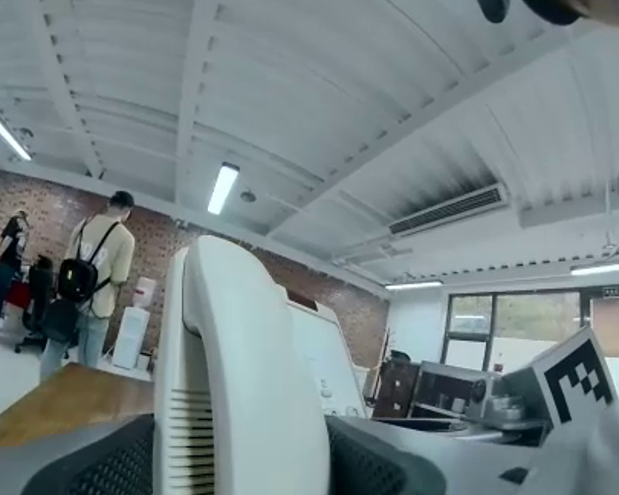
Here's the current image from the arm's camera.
Pixel (256, 213): how much farther than pixel (411, 188)?
1.08 m
Distance of pixel (43, 425) from the lens?
0.13 m
Is pixel (366, 346) more in the foreground than pixel (191, 139)? Write 1 for yes and 0 for no.
0
Can you tell how far pixel (280, 158) is from the camera?
2.46 m
